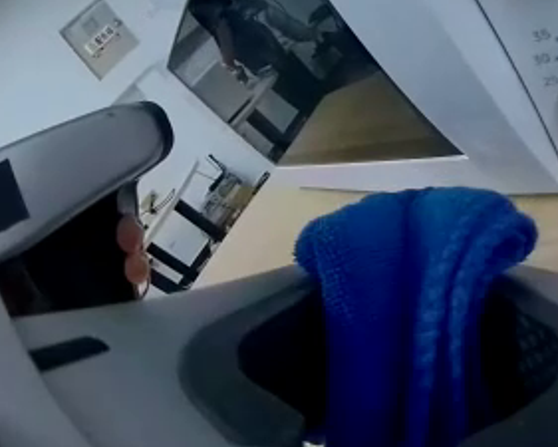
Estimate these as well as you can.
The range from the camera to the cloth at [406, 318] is 8cm.
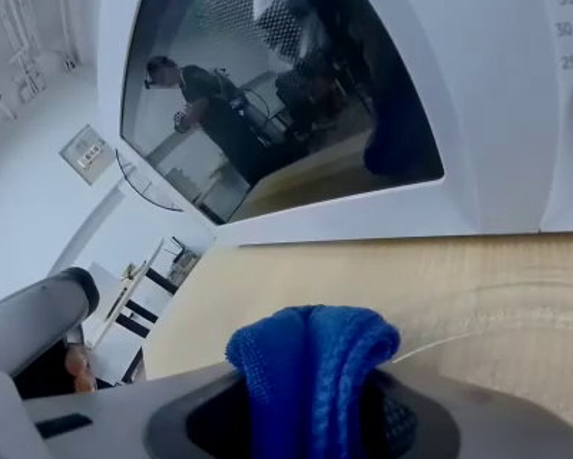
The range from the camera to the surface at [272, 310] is 18cm.
